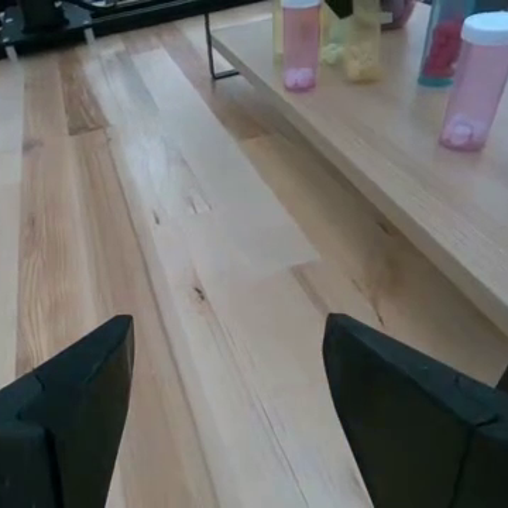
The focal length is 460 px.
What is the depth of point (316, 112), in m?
0.298
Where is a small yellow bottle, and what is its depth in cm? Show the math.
Location: (361, 34)
Edge pixels: (345, 41), (379, 41)
Size in pixels = 379 - 345 = 34 px
Real size ≈ 2.2 cm
Distance from the camera = focal length × real size / size in pixels = 460 × 2.2 / 34 = 29.8 cm
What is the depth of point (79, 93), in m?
0.498
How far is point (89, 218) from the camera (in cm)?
32.3
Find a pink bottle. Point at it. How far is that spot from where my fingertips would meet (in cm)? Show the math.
Where the fingertips would meet: pixel (233, 335), depth ≈ 10.9 cm
Pink bottle: pixel (297, 33), depth ≈ 29.8 cm
Ahead = object depth - fingertip depth = 29.8 - 10.9 = 18.9 cm
Right of the fingertips ≈ 6.0 cm
Down from the fingertips ≈ -16.5 cm
Straight-line distance = √(ahead² + right² + down²) = √(18.9² + 6.0² + (-16.5)²) = 25.8 cm
